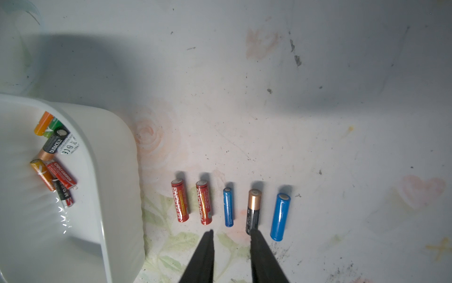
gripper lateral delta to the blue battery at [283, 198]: 5.7 centimeters to the right.
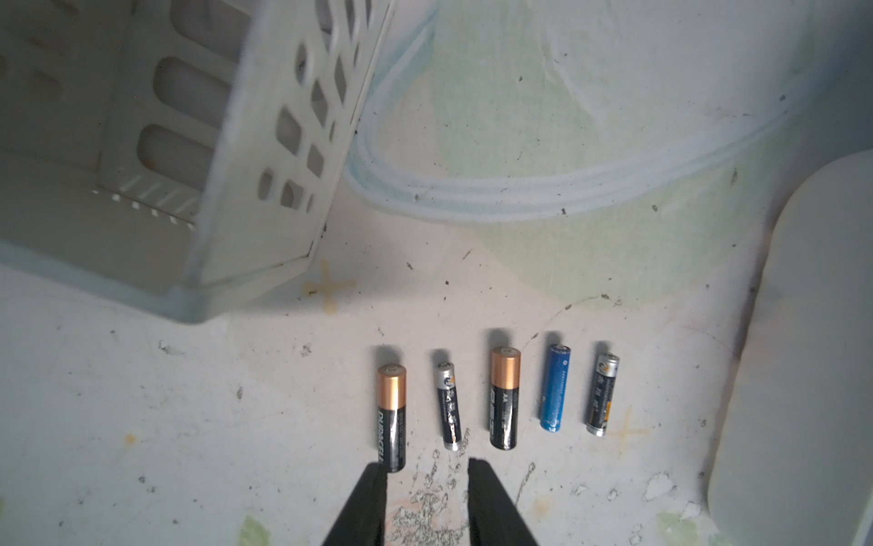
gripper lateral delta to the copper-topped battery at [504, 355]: 3.7 centimeters to the right.
